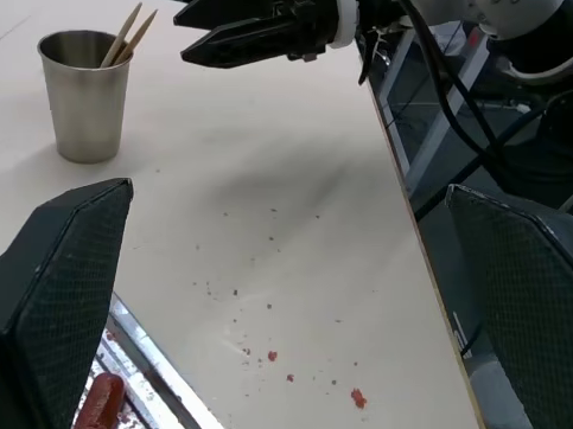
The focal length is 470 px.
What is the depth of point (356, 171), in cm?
42.4
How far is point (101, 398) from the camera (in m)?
0.201
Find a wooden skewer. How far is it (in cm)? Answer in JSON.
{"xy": [120, 36], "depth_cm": 33.8}
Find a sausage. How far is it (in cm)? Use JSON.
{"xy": [94, 427], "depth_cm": 19.2}
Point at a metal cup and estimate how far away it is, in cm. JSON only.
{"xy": [86, 93], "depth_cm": 32.2}
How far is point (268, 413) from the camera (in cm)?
22.5
